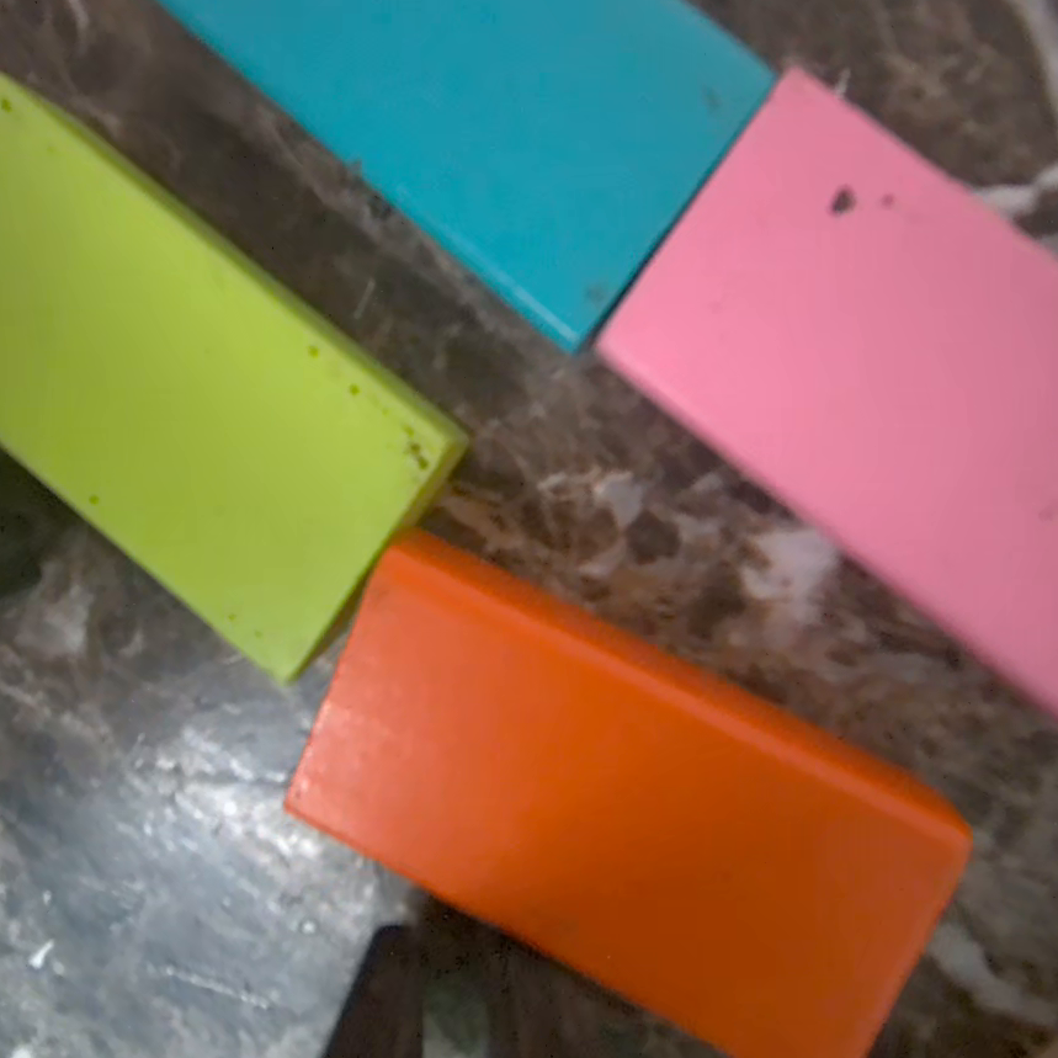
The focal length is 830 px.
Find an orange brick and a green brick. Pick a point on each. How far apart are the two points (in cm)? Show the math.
Orange brick: at (572, 781), depth ≈ 8.0 cm
Green brick: at (227, 437), depth ≈ 8.4 cm
Gap across the image ≈ 4.7 cm
Depth gap = 8.4 - 8.0 = 0.4 cm
Distance = √(gap across the image² + depth gap²) = √(4.7² + 0.4²) = 4.7 cm
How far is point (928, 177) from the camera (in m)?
0.072
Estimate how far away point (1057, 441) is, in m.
0.072
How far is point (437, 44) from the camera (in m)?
0.078
